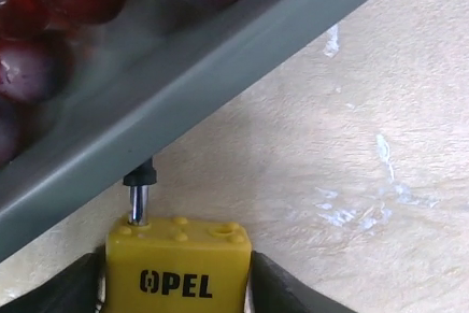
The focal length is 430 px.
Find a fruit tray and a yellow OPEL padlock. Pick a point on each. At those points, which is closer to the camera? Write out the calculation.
Fruit tray: pixel (153, 86), depth ~ 7.8 cm
Yellow OPEL padlock: pixel (176, 269), depth ~ 12.6 cm
Depths: 7.8 < 12.6
Closer to the camera: fruit tray
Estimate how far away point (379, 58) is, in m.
0.133
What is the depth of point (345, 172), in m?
0.147
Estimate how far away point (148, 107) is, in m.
0.074
